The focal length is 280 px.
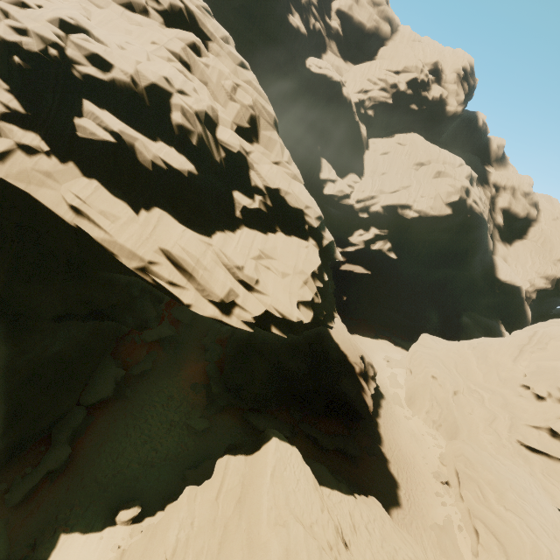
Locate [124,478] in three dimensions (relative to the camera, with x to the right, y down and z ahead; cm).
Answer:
(-958, 1222, 1727)

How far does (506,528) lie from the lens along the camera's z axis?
22.0 metres

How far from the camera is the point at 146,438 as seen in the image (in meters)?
20.1

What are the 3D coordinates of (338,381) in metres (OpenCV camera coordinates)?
(5.87, 10.19, 28.23)

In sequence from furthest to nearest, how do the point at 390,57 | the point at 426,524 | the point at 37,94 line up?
the point at 390,57, the point at 426,524, the point at 37,94

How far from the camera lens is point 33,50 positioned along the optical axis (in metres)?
12.5

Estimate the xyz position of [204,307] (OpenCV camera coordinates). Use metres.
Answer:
(-3.64, 1.33, 13.47)

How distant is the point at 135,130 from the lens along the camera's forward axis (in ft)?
45.9

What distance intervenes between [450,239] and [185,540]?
69.5 metres

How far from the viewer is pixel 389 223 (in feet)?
193

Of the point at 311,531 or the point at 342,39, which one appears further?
the point at 342,39

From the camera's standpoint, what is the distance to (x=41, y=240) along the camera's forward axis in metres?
14.0

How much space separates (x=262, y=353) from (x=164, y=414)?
9.82 m

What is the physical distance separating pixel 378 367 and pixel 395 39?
7833 centimetres

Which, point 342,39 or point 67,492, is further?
point 342,39

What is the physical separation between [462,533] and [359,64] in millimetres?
86734

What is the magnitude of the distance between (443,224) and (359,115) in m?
30.5

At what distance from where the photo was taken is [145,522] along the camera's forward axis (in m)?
15.0

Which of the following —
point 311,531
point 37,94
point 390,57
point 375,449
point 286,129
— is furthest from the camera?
point 390,57

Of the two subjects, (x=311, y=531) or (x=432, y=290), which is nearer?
(x=311, y=531)

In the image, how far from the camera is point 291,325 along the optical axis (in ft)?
54.3

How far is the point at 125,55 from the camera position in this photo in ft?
45.5

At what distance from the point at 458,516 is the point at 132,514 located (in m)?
27.4
